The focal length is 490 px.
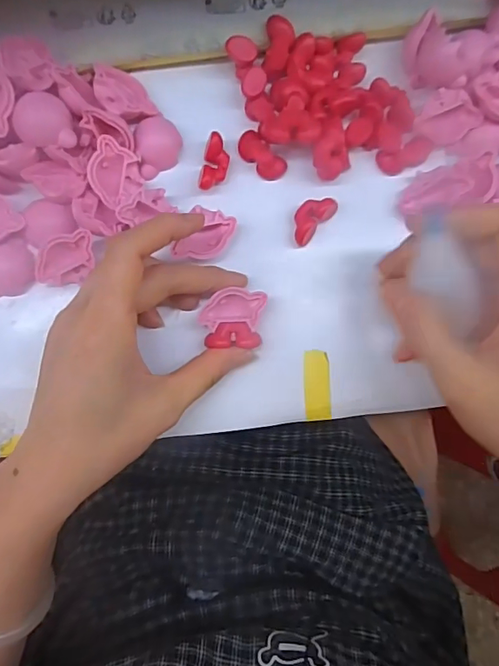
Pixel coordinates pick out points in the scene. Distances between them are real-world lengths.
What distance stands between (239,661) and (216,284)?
0.210 meters

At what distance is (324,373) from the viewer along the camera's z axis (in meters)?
0.282

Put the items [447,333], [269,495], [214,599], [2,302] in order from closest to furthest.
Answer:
[447,333]
[2,302]
[214,599]
[269,495]

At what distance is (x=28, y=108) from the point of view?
0.250m

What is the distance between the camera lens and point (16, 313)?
27.2cm

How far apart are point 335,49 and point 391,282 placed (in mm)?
146

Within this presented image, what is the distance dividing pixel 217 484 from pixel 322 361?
17.4 centimetres

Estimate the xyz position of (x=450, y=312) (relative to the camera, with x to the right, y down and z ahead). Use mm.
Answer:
(94, -10, 228)

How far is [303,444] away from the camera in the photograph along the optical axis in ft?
1.308

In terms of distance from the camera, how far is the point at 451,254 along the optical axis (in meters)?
0.229

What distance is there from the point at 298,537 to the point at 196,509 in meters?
0.082

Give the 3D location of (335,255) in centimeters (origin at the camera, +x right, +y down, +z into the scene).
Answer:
(5.0, -4.6, 28.7)

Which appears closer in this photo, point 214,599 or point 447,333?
point 447,333

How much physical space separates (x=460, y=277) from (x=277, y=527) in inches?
9.47

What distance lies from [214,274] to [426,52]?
0.560 feet

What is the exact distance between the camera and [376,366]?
28.8 centimetres

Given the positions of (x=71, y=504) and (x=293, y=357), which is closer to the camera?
(x=71, y=504)

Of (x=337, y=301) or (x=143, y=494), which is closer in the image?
(x=337, y=301)

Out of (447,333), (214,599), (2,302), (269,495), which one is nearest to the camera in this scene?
(447,333)

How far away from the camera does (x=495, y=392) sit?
219 millimetres

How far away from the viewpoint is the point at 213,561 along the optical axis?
36.0cm

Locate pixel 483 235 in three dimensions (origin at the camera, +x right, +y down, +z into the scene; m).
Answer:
(0.105, -0.044, 0.218)

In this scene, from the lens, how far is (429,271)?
23.4 centimetres
